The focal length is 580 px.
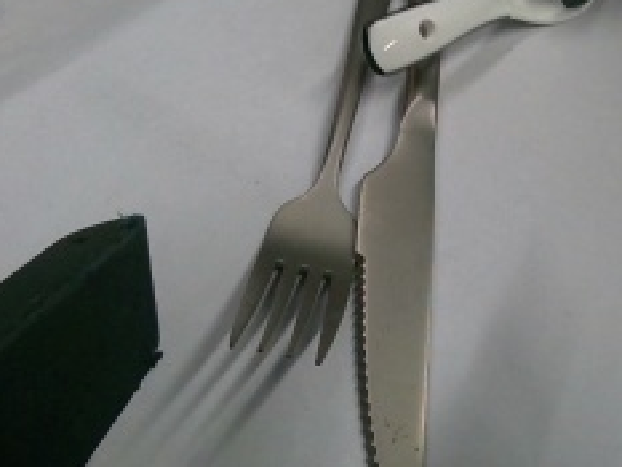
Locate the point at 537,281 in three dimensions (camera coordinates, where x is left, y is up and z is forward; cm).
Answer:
(-6.1, -1.3, 15.1)

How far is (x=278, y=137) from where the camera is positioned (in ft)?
0.566

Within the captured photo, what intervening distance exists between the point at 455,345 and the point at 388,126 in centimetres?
7.4

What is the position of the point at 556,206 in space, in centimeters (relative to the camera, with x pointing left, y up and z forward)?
(-7.4, 0.8, 16.7)

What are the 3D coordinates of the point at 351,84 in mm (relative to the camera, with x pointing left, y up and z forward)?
(-13, 48, 185)

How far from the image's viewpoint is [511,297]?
14.8 centimetres

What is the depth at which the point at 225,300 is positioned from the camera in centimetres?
14.1

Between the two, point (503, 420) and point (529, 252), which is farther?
point (529, 252)

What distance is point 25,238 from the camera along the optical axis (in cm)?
14.6

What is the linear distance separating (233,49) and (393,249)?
0.301 feet

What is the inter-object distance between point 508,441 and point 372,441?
3.1 cm

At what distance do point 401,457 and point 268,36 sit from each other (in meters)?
0.143

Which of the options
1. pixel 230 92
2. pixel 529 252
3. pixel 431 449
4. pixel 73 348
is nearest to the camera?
pixel 73 348

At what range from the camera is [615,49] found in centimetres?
21.7

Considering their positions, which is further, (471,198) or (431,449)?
(471,198)

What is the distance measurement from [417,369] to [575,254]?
62 mm

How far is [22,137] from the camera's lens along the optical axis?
164 millimetres

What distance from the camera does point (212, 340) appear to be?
13.5cm

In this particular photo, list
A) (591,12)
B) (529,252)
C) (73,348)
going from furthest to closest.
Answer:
1. (591,12)
2. (529,252)
3. (73,348)

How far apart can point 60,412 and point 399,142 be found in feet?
0.402

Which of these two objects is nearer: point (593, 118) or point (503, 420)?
point (503, 420)

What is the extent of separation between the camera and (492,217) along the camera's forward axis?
0.533 ft

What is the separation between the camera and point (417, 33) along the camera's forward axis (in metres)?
0.185
